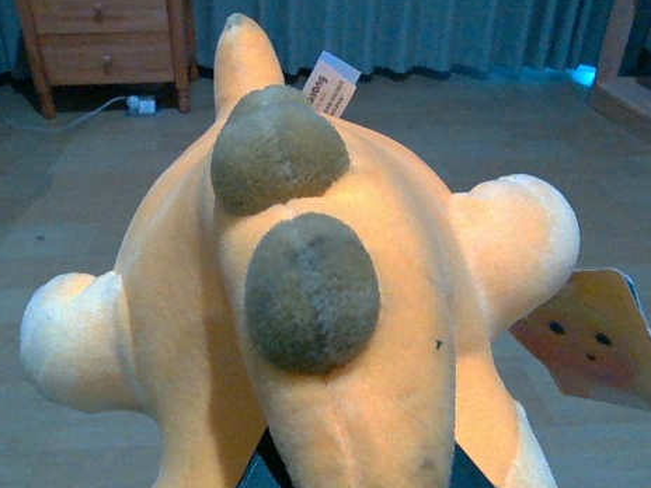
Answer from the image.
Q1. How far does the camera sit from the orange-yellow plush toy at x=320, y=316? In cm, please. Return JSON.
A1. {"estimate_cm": 6.7}

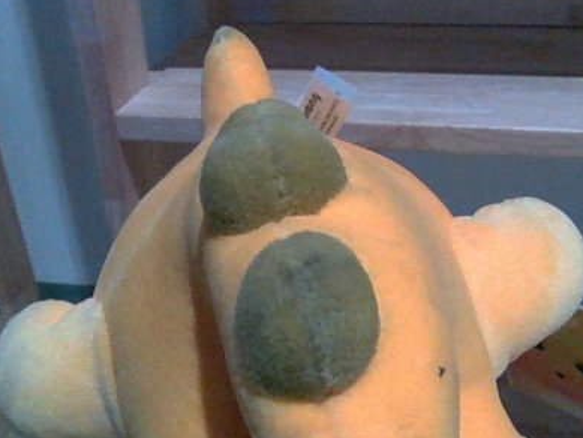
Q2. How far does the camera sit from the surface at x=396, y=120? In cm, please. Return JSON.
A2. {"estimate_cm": 36.0}

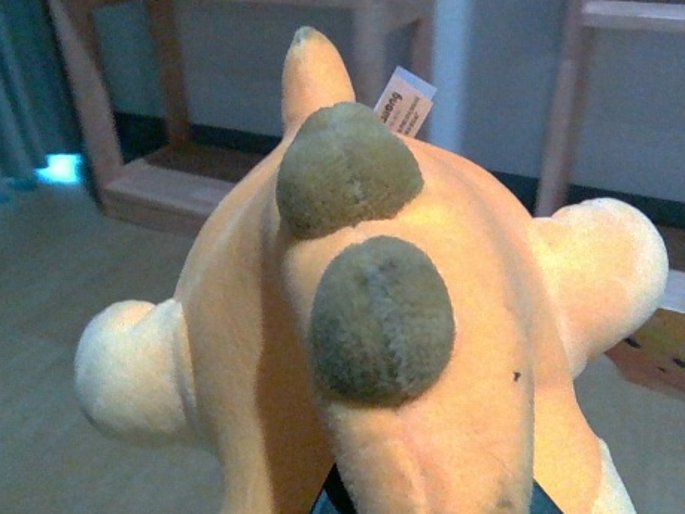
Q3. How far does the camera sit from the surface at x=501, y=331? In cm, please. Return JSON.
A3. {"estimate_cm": 7.7}

